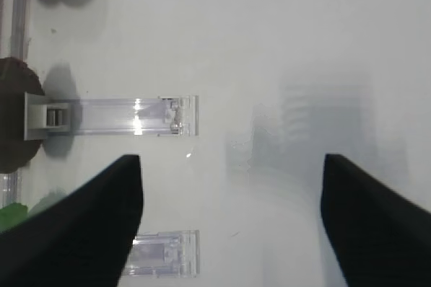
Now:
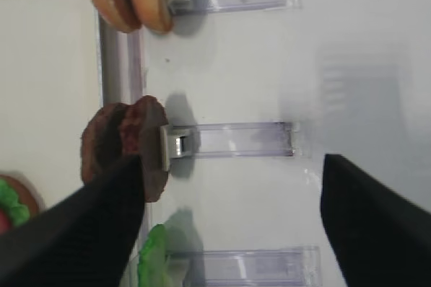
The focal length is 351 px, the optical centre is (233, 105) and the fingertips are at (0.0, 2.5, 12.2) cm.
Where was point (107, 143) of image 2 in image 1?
out of view
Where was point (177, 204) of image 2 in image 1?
[49, 186]
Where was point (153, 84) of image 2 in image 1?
[35, 54]
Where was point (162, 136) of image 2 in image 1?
[24, 103]
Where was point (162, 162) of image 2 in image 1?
[23, 132]
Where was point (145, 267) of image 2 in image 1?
out of view
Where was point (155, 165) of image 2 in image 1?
[14, 134]
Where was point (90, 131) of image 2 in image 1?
out of view
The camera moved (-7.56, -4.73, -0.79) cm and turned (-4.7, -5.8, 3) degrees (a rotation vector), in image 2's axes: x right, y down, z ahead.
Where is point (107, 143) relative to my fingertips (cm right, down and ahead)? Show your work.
Same point in image 1: out of view, so can't triangulate
Estimated depth ≈ 28.7 cm
Right of the camera = (x - centre x) * depth / focal length = (107 - 233) * 28.7 / 351 = -10.3 cm
Down from the camera = (y - centre y) * depth / focal length = (143 - 105) * 28.7 / 351 = 3.1 cm
From the fingertips = (right, down, depth) - fingertips = (-10.3, 3.1, 28.7) - (0.0, 2.5, 12.2) = (-10.3, 0.6, 16.5) cm
Between the fingers? no
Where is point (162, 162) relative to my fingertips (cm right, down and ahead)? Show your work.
Same point in image 1: (23, 132)
Lens distortion: small
Without the rotation = (23, 132) rotated by (4.7, 5.8, -3) degrees = (70, 112)
Disparity in x = 70 - 162 = -92 px
Pixels from centre = 70 - 233 = -163 px
Depth = (focal length * move right - pixels from centre * move ahead) / disparity = (351 * (-7.56) - (-163) * (-0.79)) / (-92) = (-2653.56 - 128.77) / (-92) = -2782.33 / (-92) = 30.2 cm
Right of the camera = (x - centre x) * depth / focal length = (162 - 233) * 30.2 / 351 = -6.1 cm
Down from the camera = (y - centre y) * depth / focal length = (162 - 105) * 30.2 / 351 = 4.9 cm
From the fingertips = (right, down, depth) - fingertips = (-6.1, 4.9, 30.2) - (0.0, 2.5, 12.2) = (-6.1, 2.4, 18.0) cm
Between the fingers? no
